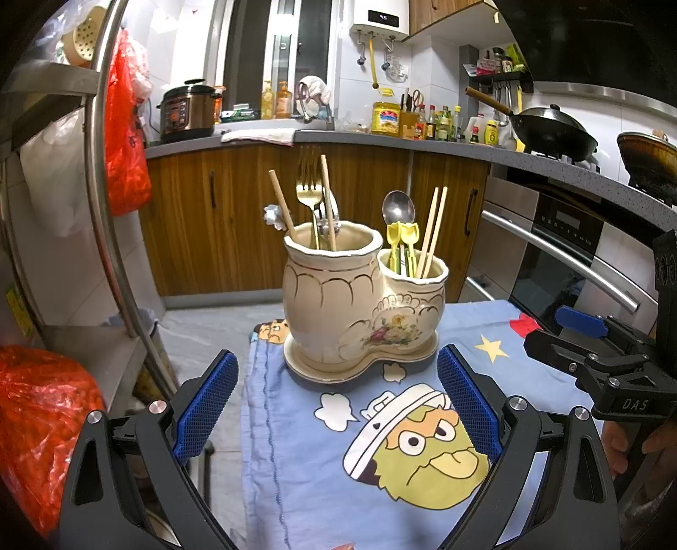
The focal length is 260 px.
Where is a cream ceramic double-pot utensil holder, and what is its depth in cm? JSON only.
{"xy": [353, 314], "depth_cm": 21.3}
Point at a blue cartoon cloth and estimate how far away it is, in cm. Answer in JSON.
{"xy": [372, 461], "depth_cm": 18.6}
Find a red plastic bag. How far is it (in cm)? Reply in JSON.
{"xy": [123, 193], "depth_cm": 57.2}
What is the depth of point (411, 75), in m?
1.246
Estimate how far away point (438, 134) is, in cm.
117.8
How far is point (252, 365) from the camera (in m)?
0.273
